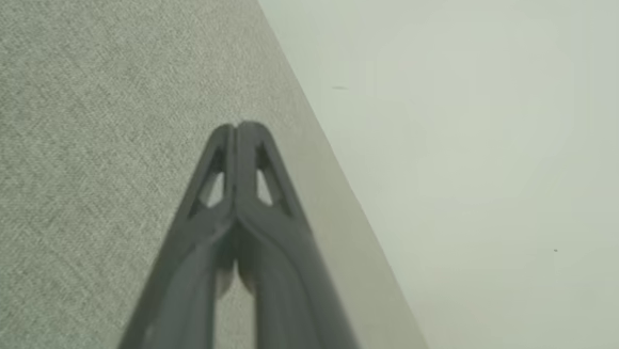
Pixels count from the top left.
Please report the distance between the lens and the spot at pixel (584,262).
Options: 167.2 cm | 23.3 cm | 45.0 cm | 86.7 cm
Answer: 86.7 cm
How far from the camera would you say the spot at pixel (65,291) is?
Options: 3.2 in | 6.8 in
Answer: 6.8 in
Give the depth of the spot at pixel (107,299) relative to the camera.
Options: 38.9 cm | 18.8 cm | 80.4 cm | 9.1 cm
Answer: 18.8 cm
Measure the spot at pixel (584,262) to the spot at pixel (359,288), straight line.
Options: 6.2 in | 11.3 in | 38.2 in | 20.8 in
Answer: 20.8 in
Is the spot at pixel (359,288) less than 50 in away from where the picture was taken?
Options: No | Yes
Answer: Yes
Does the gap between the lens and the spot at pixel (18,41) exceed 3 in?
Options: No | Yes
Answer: Yes
